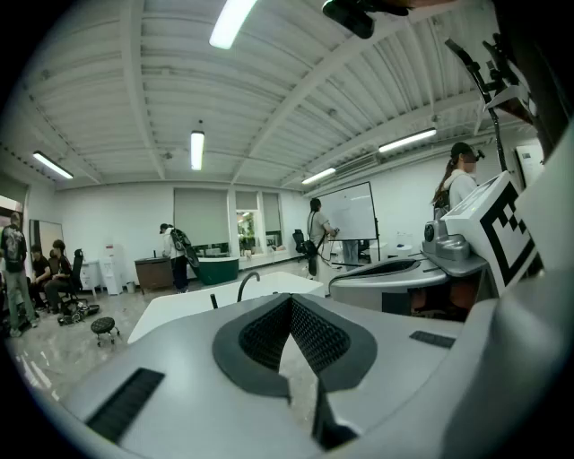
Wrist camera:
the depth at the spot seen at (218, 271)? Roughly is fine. 290 centimetres
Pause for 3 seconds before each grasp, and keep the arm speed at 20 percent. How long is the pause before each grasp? 3 seconds
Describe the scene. This is a bright indoor room with white walls, a ribbed white ceiling and long ceiling lights. Several people are standing or sitting around the room, with a whiteboard and windows behind. Grey gripper parts fill the foreground.
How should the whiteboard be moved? Hold its frame and move it slowly.
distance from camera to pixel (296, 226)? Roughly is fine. 519 centimetres
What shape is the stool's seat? The stool's seat is round.
